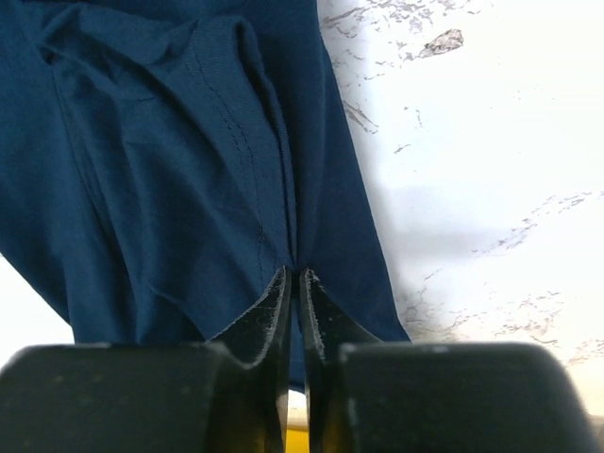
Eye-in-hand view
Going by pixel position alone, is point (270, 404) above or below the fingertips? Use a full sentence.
Point (270, 404) appears below the fingertips in the photo.
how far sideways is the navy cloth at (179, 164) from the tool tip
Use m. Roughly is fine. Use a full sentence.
In the left-right direction, the navy cloth at (179, 164) is displaced from the claw by 0.05 m to the left.
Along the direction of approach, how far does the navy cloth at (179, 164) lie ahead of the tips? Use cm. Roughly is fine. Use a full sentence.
The axial distance from the jaws to the navy cloth at (179, 164) is 4 cm.
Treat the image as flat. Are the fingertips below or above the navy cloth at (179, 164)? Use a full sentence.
The fingertips appear below the navy cloth at (179, 164) in the image.
